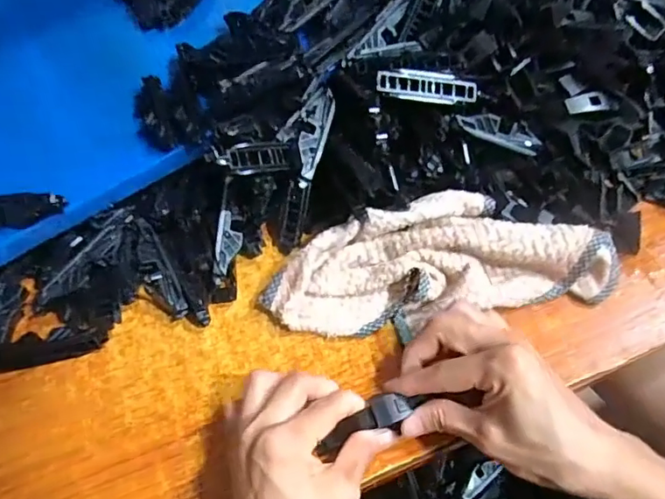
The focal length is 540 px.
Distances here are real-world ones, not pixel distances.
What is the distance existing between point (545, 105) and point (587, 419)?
0.768 feet

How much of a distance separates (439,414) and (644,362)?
0.304 m

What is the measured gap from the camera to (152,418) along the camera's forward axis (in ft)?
1.135

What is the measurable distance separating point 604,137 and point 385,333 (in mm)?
217

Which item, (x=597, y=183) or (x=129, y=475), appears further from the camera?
(x=597, y=183)

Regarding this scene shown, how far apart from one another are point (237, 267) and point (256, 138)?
0.095 m

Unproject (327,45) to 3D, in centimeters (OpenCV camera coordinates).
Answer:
(-0.3, -14.5, 38.3)

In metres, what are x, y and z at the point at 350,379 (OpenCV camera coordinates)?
(0.012, 0.085, 0.350)

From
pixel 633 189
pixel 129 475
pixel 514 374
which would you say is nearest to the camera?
pixel 514 374

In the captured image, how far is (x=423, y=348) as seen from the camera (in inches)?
12.76

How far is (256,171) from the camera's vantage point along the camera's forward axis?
366mm

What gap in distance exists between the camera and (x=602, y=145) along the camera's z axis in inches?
15.41

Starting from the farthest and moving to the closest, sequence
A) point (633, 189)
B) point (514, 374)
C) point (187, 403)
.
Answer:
point (633, 189)
point (187, 403)
point (514, 374)

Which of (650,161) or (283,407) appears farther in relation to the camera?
(650,161)

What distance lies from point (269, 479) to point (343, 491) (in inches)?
1.66

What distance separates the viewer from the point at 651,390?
49.7 cm

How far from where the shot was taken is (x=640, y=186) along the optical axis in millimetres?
398

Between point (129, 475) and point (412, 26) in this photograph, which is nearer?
point (129, 475)

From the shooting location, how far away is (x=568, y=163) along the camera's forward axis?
38.5 centimetres

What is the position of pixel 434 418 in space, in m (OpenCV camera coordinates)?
(0.058, 0.097, 0.307)

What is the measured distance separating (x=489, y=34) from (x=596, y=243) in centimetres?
17.3

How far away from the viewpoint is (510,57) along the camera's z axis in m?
0.395

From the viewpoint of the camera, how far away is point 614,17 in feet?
1.341
